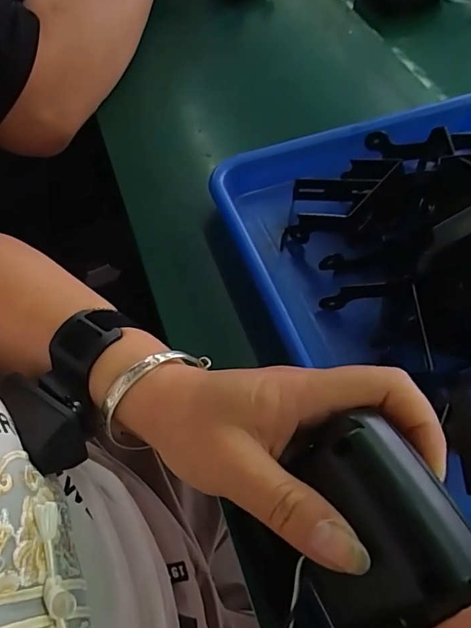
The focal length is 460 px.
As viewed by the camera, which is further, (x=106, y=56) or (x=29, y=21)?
(x=106, y=56)

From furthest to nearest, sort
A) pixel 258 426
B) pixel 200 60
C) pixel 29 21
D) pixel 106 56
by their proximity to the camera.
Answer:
1. pixel 200 60
2. pixel 106 56
3. pixel 29 21
4. pixel 258 426

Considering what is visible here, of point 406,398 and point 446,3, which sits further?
point 446,3

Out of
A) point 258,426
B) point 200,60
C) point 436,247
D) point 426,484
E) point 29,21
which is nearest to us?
point 426,484

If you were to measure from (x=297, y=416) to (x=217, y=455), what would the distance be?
0.035m

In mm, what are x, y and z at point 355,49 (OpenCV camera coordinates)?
(119, -281, 534)

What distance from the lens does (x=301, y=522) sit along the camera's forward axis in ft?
0.550

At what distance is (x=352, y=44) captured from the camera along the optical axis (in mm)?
529

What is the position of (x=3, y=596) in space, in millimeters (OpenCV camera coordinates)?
(-93, 113, 166)

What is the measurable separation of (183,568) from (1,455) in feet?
0.705

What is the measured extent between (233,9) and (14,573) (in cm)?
59.7

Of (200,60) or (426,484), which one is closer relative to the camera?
(426,484)

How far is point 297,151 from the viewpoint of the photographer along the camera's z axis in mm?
380

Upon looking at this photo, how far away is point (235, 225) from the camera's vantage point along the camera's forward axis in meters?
0.326

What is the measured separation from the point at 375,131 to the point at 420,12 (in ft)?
0.785

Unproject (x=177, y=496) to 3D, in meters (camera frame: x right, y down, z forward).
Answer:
(-0.062, 0.186, 0.456)

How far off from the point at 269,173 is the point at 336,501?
0.275 m

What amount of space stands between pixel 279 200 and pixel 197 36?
293 mm

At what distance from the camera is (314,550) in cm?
16.5

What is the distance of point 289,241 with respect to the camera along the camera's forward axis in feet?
1.181

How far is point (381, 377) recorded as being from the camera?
0.616 feet

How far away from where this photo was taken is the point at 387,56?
0.545 m

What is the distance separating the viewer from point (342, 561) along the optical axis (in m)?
0.161
